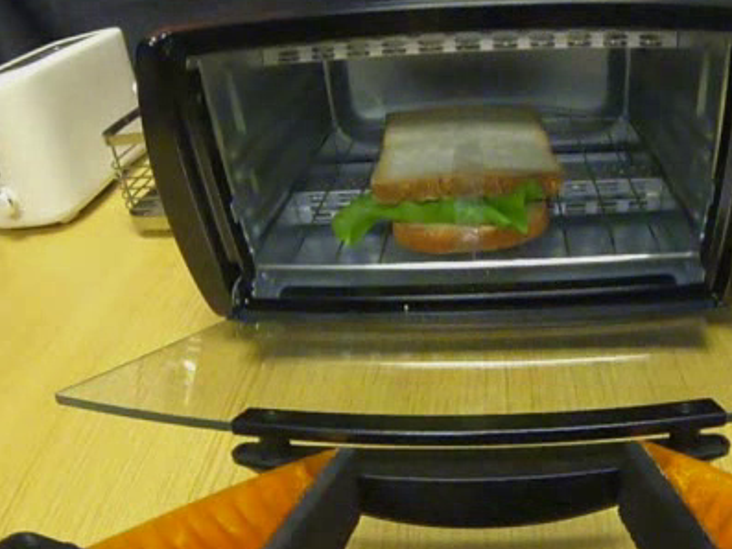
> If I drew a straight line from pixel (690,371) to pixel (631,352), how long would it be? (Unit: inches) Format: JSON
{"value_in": 1.3}
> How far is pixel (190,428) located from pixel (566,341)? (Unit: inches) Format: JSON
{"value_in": 7.9}
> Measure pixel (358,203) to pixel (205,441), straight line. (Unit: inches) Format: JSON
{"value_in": 6.2}
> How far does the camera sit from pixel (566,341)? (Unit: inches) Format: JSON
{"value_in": 11.6}
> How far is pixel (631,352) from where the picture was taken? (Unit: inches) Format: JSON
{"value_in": 10.9}
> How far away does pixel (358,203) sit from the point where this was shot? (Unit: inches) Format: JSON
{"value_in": 12.0}
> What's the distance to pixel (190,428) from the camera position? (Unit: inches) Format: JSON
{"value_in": 11.2}
